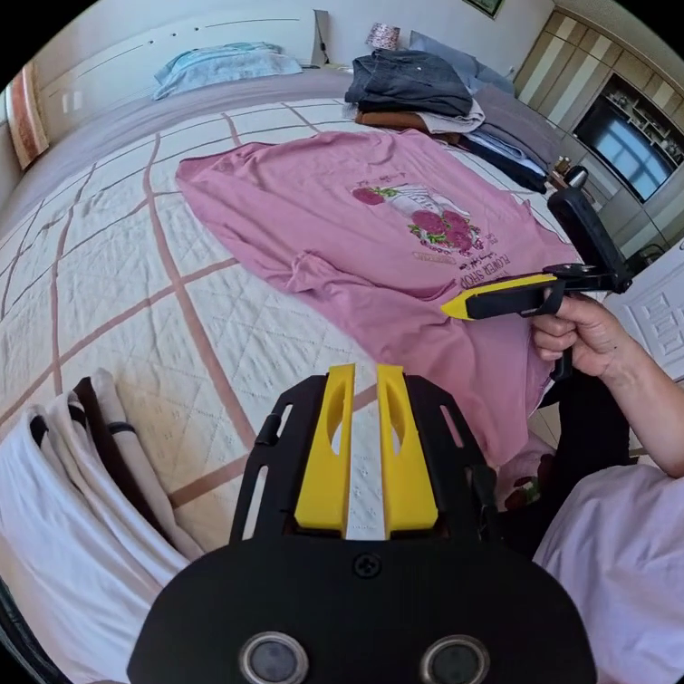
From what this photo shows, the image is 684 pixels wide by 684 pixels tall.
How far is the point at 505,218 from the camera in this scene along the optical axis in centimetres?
42.9

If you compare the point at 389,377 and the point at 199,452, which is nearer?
the point at 389,377

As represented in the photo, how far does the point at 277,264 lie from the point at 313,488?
26.2cm

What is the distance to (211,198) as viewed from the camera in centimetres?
32.6

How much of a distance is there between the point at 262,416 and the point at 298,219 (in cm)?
25.9

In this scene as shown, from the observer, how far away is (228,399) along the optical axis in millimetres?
208

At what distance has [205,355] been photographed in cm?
22.3

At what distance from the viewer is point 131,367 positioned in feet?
0.684

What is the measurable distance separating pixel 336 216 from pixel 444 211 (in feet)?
0.640

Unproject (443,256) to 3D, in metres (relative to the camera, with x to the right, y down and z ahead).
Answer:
(0.139, -0.122, 0.329)

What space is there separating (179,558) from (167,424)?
11.6 cm

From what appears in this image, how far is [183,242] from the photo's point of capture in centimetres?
28.8

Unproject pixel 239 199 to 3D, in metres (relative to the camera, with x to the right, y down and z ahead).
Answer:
(-0.152, -0.212, 0.331)

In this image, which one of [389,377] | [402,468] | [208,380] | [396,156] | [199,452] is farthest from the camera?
[396,156]

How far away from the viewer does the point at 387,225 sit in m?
0.342

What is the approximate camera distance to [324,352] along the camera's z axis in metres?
0.242

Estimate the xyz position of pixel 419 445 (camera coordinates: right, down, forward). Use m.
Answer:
(0.025, 0.034, 0.077)

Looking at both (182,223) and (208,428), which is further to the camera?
(182,223)

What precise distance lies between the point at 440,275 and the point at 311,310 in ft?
0.574

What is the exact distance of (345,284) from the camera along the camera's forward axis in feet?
0.920

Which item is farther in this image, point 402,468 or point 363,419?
point 363,419

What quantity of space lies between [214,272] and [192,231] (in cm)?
9.5

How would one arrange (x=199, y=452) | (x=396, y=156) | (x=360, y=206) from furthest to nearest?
(x=396, y=156)
(x=360, y=206)
(x=199, y=452)
